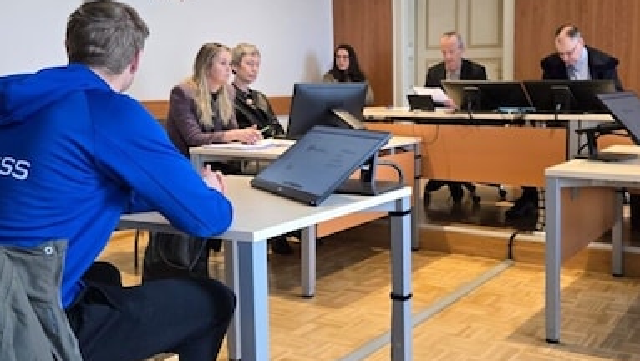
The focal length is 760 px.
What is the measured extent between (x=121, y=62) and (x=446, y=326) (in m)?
1.87

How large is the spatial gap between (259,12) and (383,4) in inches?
48.8

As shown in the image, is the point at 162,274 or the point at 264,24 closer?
the point at 162,274

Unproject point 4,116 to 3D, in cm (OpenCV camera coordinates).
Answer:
(-59, -12, 148)

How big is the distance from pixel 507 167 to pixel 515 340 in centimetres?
133

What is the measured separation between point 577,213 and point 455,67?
2670 millimetres

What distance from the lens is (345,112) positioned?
11.0ft

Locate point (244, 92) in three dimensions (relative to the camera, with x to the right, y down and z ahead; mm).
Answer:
(-422, -497, 4356)

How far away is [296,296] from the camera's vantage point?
3507 mm

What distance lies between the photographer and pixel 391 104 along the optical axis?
23.1 ft

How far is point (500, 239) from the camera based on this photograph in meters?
4.07

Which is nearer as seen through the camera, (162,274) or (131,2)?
(162,274)

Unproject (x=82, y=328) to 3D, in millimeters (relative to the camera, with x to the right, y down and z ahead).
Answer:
(-447, 279, 1498)

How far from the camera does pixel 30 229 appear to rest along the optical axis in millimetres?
1445

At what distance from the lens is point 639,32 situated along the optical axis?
222 inches

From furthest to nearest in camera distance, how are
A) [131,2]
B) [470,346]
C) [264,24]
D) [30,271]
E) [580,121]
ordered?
[264,24] → [131,2] → [580,121] → [470,346] → [30,271]

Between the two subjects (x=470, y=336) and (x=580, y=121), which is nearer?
(x=470, y=336)

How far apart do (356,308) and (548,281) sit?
88 cm

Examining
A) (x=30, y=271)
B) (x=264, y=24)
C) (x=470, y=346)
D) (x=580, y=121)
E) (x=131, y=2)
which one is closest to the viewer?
(x=30, y=271)

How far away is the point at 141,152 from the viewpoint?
1.50m

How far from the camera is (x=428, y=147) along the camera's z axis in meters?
4.25

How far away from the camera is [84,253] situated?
153 centimetres

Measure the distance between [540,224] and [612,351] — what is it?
1.46m
